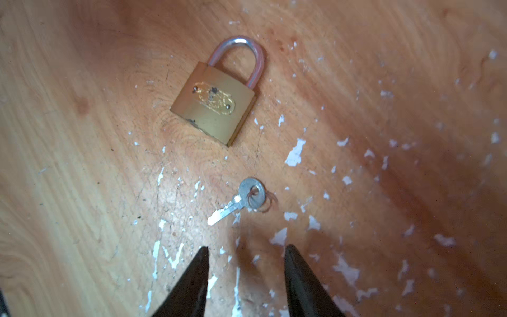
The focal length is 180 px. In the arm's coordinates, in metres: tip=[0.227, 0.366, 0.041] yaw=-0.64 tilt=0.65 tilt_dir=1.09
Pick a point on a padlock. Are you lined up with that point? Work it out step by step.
Padlock: at (214, 102)
Going straight down, the gripper lands at: (250, 239)
Offset right in the picture ≈ -0.021 m
Offset up in the picture ≈ 0.084 m
Picture right, in the arm's axes = (cos(yaw), sin(yaw)) = (cos(-0.64), sin(-0.64)) = (0.802, -0.597)
Picture up, in the arm's axes = (-sin(yaw), cos(yaw)) = (0.597, 0.802)
Move = offset right · picture right + offset up · picture up = -0.021 · (0.802, -0.597) + 0.084 · (0.597, 0.802) = (0.033, 0.080) m
Target = tip + move = (0.227, 0.366) + (0.033, 0.080) = (0.260, 0.446) m
Length of the move = √(0.033² + 0.080²) = 0.087 m
Lined up (within 0.02 m)? 0.087 ≥ 0.02, so no
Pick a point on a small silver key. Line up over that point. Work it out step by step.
Small silver key: at (243, 199)
Going straight down, the gripper lands at: (250, 239)
Offset right in the picture ≈ -0.004 m
Offset up in the picture ≈ 0.025 m
Picture right, in the arm's axes = (cos(yaw), sin(yaw)) = (cos(-0.64), sin(-0.64)) = (0.802, -0.597)
Picture up, in the arm's axes = (-sin(yaw), cos(yaw)) = (0.597, 0.802)
Move = offset right · picture right + offset up · picture up = -0.004 · (0.802, -0.597) + 0.025 · (0.597, 0.802) = (0.012, 0.022) m
Target = tip + move = (0.227, 0.366) + (0.012, 0.022) = (0.239, 0.388) m
Length of the move = √(0.012² + 0.022²) = 0.025 m
Lined up before the move (within 0.02 m)? 0.025 ≥ 0.02, so no
